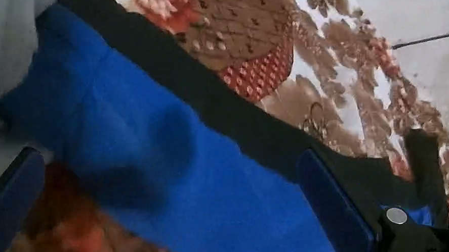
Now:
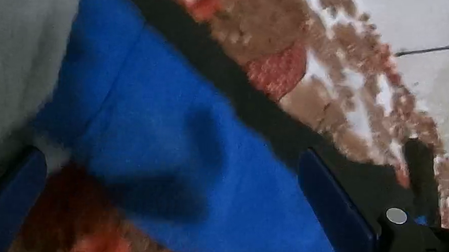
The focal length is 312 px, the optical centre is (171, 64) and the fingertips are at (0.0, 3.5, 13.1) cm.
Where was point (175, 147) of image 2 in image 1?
[142, 150]
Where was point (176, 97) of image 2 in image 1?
[141, 102]
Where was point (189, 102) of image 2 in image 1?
[153, 106]
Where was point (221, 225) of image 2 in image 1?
[187, 215]
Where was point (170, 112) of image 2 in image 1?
[135, 116]
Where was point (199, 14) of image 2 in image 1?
[175, 26]
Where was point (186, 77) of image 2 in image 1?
[150, 85]
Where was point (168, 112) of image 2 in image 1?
[134, 116]
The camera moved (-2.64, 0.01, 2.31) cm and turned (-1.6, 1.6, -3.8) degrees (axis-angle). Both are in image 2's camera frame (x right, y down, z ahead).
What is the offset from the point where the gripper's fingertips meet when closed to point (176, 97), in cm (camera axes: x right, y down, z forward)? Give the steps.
Same point in image 1: (141, 102)
Lens distortion: small
Corrected for the turn = (141, 102) rotated by (1.6, -1.6, 3.8) degrees = (130, 91)
Shift in x = 130 − 176 = -46 px
Pixels from centre = 130 − 171 = -41 px
Depth = (focal length × move right − pixels from centre × move ahead) ÷ shift = (312 × (-2.64) − (-41) × 2.31) ÷ (-46) = (-823.68 − (-94.71)) ÷ (-46) = -728.97 ÷ (-46) = 15.8 cm
Right of the camera = (x − centre x) × depth ÷ focal length = (176 − 171) × 15.8 ÷ 312 = 0.3 cm
Down from the camera = (y − centre y) × depth ÷ focal length = (97 − 64) × 15.8 ÷ 312 = 1.7 cm
From the fingertips = (right, down, depth) − fingertips = (0.3, 1.7, 15.8) − (0.0, 3.5, 13.1) = (0.3, -1.8, 2.7) cm
Is that point where the fingertips would close? no
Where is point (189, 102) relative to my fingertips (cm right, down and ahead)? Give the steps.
Same point in image 1: (153, 106)
Lens distortion: small
Corrected for the turn = (153, 106) rotated by (1.6, -1.6, 3.8) degrees = (142, 96)
Shift in x = 142 − 189 = -47 px
Pixels from centre = 142 − 171 = -29 px
Depth = (focal length × move right − pixels from centre × move ahead) ÷ shift = (312 × (-2.64) − (-29) × 2.31) ÷ (-47) = (-823.68 − (-66.99)) ÷ (-47) = -756.69 ÷ (-47) = 16.1 cm
Right of the camera = (x − centre x) × depth ÷ focal length = (189 − 171) × 16.1 ÷ 312 = 0.9 cm
Down from the camera = (y − centre y) × depth ÷ focal length = (102 − 64) × 16.1 ÷ 312 = 2.0 cm
From the fingertips = (right, down, depth) − fingertips = (0.9, 2.0, 16.1) − (0.0, 3.5, 13.1) = (0.9, -1.5, 3.0) cm
Is that point where the fingertips would close? no
